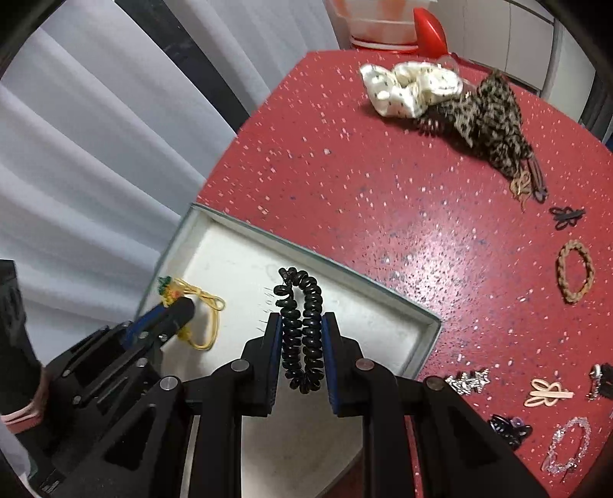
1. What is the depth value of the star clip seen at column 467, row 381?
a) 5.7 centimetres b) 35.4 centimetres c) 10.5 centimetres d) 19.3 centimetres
c) 10.5 centimetres
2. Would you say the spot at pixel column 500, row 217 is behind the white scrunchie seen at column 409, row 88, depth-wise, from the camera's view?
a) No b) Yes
a) No
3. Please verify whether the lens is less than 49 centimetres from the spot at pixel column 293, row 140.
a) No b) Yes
b) Yes
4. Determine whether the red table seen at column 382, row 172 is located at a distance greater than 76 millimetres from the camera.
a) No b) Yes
b) Yes
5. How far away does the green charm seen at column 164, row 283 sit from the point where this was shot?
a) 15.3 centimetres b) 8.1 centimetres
a) 15.3 centimetres
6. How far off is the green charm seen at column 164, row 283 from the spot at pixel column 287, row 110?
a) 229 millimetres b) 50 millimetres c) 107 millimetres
a) 229 millimetres
